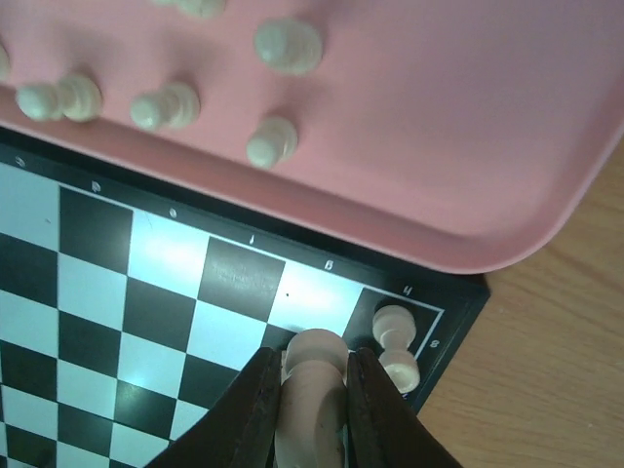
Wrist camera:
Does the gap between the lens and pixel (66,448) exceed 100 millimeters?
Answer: Yes.
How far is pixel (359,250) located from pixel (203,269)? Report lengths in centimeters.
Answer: About 6.4 centimeters.
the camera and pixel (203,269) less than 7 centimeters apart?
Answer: No.
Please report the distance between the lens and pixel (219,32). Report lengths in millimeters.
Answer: About 132 millimeters.
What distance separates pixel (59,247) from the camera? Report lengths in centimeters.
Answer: About 16.1 centimeters.
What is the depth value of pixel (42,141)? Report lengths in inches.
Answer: About 5.8 inches.
